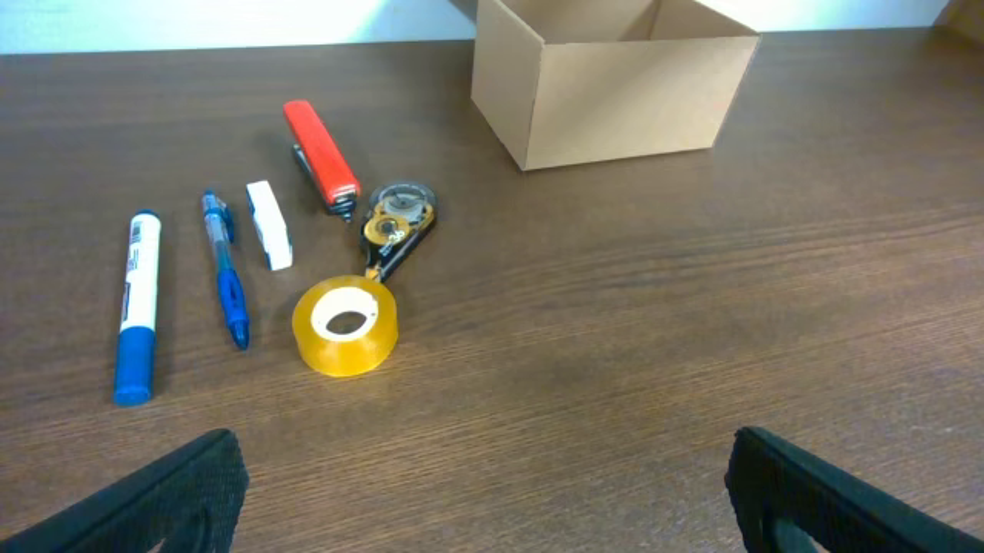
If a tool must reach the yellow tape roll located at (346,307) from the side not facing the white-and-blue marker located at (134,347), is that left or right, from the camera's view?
Right
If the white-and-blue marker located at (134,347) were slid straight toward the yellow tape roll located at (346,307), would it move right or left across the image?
Right
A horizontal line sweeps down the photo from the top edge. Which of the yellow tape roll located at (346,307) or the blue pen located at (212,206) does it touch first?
The blue pen
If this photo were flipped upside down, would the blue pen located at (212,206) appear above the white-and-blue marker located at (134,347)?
No
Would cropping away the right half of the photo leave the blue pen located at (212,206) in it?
Yes
